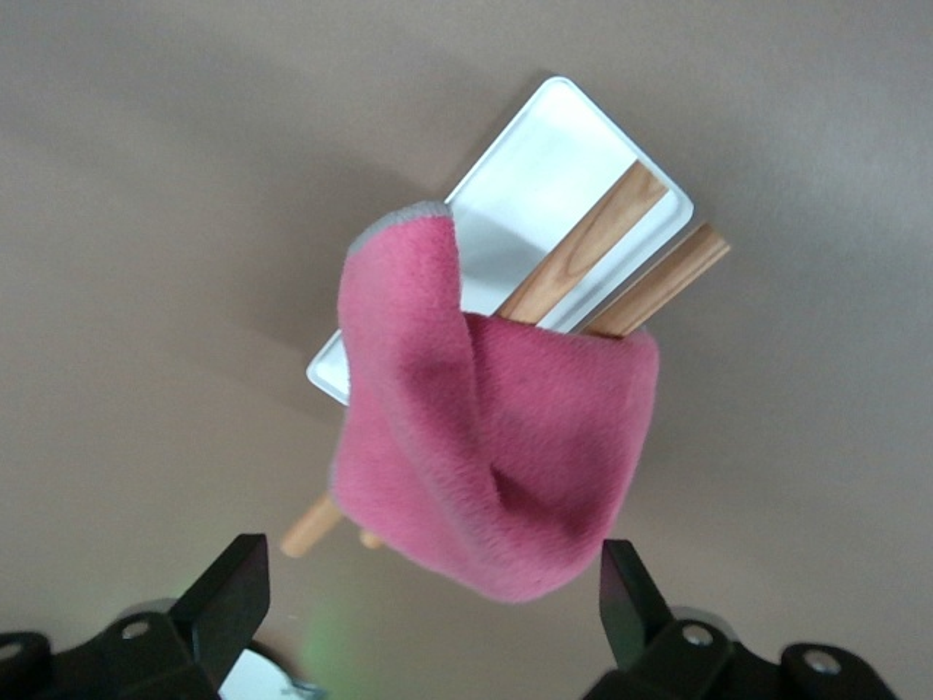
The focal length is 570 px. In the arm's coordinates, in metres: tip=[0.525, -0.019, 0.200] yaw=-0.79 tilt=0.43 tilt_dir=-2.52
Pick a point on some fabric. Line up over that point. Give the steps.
Fabric: pixel (493, 436)
Where the gripper would land: (443, 514)
Offset right in the image ≈ 0.015 m
Offset up in the image ≈ 0.012 m
Image right, in the arm's axes = (cos(yaw), sin(yaw)) = (cos(-0.79), sin(-0.79)) = (0.704, -0.710)
Image up, in the arm's axes = (-sin(yaw), cos(yaw)) = (0.710, 0.704)
Move = offset right × image right + offset up × image up = 0.015 × (0.704, -0.710) + 0.012 × (0.710, 0.704) = (0.019, -0.002) m
Target = tip + move = (0.525, -0.019) + (0.019, -0.002) = (0.544, -0.021) m
Length of the move = √(0.019² + (-0.002)²) = 0.019 m
Already lined up (within 0.02 m)? 0.019 < 0.02, so yes
